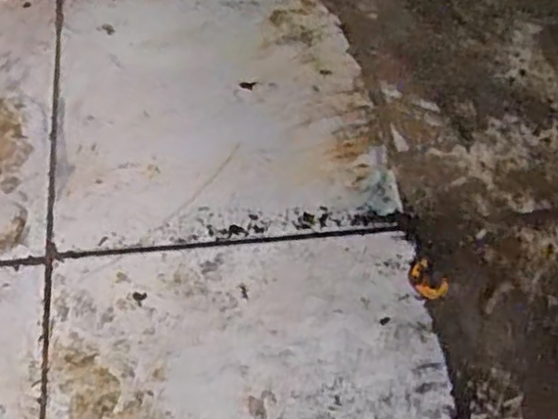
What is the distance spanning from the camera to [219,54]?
602 mm

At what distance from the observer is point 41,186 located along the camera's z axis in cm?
52.9

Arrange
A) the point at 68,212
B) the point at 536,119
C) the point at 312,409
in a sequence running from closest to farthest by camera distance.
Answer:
the point at 312,409 < the point at 68,212 < the point at 536,119

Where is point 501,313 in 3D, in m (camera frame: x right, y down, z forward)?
(0.168, 0.078, 0.504)

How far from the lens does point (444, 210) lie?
1.763 feet

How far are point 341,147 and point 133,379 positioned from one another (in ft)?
0.86

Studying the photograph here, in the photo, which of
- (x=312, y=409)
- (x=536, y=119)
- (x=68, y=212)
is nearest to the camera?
(x=312, y=409)

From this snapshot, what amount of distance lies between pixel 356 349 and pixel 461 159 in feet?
0.64

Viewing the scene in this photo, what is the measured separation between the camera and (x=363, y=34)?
619 mm

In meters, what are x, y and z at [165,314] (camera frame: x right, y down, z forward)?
(-0.089, 0.082, 0.491)

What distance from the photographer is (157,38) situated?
61.0 centimetres

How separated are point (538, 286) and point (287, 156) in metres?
0.23

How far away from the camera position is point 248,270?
0.51 m

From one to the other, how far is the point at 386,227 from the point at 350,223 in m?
0.03

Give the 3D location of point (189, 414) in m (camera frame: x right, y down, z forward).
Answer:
(-0.066, 0.148, 0.462)

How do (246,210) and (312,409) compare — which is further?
(246,210)

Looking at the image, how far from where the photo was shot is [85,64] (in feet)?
1.94

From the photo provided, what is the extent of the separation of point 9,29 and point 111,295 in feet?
1.00

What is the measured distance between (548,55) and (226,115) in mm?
306

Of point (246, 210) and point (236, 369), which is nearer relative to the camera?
point (236, 369)

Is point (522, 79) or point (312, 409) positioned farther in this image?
point (522, 79)

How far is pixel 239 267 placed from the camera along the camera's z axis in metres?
0.51

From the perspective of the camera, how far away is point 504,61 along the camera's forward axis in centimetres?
60.5
